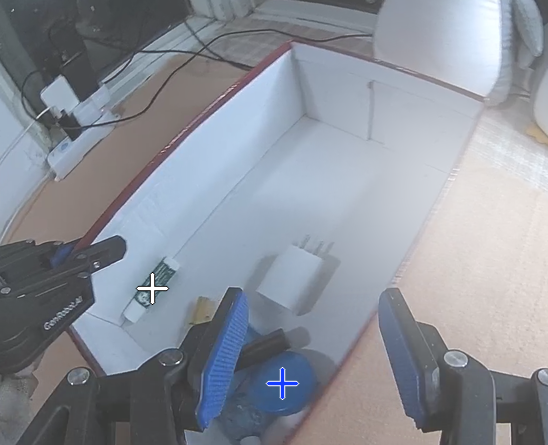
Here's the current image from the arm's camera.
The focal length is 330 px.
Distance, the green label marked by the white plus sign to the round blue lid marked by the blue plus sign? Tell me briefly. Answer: roughly 14.3 centimeters
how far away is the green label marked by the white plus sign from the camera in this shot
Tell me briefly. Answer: Close to 27.6 centimeters.
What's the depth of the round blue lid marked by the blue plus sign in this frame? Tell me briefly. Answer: Around 20.5 centimeters.
